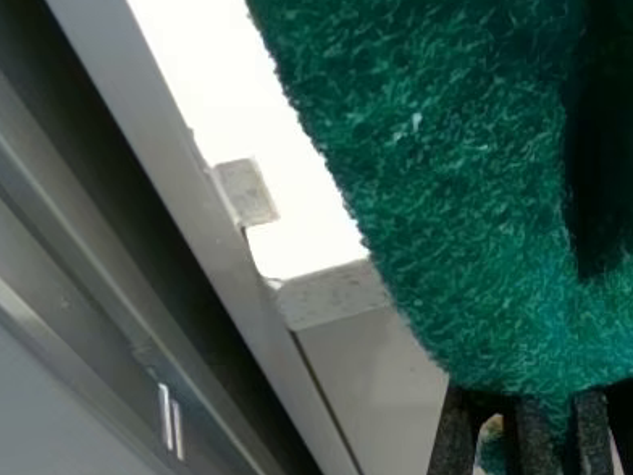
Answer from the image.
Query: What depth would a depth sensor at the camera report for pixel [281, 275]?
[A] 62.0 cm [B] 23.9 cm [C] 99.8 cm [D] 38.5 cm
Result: D
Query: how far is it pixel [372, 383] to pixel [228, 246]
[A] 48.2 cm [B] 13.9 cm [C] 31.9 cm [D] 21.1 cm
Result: B
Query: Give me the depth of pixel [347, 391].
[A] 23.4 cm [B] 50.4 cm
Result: B
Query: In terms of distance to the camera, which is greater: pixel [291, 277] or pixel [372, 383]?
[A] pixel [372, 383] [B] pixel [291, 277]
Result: A
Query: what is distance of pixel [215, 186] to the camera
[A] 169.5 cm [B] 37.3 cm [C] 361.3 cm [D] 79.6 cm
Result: B
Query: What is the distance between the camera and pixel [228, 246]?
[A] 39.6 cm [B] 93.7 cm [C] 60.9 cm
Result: A
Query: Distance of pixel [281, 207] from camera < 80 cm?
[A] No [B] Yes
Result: B
